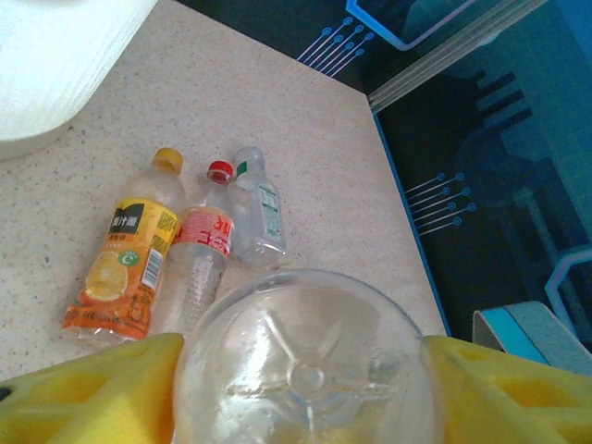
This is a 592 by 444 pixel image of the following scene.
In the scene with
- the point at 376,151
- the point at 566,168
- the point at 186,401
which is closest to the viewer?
the point at 186,401

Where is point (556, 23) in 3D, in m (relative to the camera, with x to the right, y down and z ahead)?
(0.493, -0.375, 0.675)

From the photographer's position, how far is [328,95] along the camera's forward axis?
0.78 metres

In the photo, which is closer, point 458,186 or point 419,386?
point 419,386

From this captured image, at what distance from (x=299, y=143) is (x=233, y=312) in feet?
1.90

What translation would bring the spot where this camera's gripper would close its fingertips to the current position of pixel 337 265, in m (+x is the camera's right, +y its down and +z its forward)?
(0.066, 0.038, 0.497)

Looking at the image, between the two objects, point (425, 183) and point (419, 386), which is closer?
point (419, 386)

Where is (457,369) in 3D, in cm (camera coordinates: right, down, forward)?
(3.2, 3.0, 7.1)

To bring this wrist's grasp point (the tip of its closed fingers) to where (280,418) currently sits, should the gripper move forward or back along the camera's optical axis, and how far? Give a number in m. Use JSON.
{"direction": "back", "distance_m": 0.020}

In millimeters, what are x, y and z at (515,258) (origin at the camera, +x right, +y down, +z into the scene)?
(441, 74, 716)

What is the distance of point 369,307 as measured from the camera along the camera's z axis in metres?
0.09

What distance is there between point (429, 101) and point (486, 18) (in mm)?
191

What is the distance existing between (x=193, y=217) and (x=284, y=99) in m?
0.37

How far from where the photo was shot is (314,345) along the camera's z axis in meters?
0.08

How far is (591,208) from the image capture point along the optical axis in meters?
0.64

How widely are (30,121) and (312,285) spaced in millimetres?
296

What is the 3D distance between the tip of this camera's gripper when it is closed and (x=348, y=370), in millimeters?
17

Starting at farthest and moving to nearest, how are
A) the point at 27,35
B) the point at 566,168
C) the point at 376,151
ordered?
the point at 376,151 > the point at 566,168 > the point at 27,35

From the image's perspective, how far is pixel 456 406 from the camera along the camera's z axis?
0.236 ft

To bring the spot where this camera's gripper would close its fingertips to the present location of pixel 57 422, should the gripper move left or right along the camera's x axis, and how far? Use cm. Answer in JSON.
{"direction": "left", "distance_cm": 3.9}

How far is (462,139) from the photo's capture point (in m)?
0.80

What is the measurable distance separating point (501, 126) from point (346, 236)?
1.365ft

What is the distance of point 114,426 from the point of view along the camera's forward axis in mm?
60

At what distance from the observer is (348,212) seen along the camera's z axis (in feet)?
2.20

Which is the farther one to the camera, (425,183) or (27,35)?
(425,183)

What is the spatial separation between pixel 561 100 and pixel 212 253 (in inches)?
27.86

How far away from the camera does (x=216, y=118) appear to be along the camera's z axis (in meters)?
0.52
